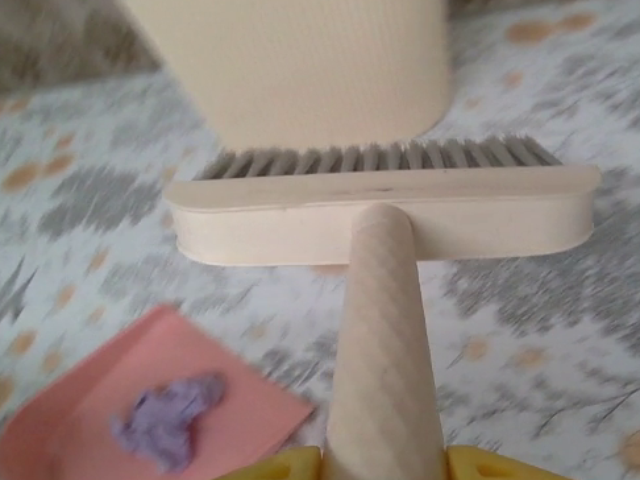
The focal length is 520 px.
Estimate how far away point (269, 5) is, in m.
0.29
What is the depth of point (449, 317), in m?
0.30
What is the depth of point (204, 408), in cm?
28.4
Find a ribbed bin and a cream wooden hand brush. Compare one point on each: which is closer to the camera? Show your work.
Ribbed bin: pixel (291, 52), depth ≈ 32.0 cm
Cream wooden hand brush: pixel (494, 197), depth ≈ 16.8 cm
Depths: 16.8 < 32.0
Closer: cream wooden hand brush
